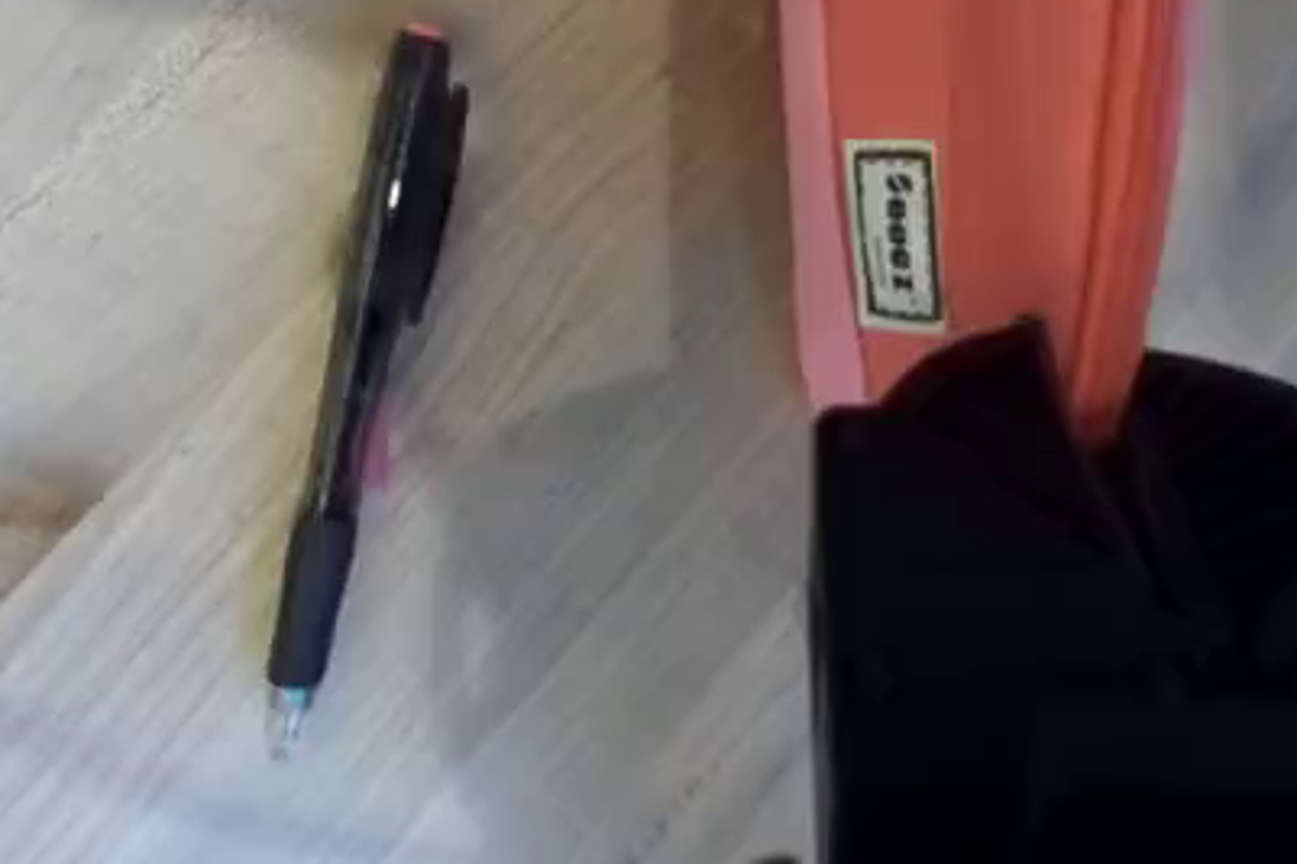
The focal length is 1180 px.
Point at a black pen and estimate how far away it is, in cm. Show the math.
Position in the image: (367, 393)
Edges: (292, 736), (438, 36)
Apparent size = sqrt((438 - 292)**2 + (736 - 36)**2) = 715 px
Physical size ~ 14.0 cm
Depth = focal length * physical size / apparent size = 1180 * 14.0 / 715 = 23.1 cm
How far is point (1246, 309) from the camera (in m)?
0.31
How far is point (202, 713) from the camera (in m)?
0.23
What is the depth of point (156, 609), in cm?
22.5
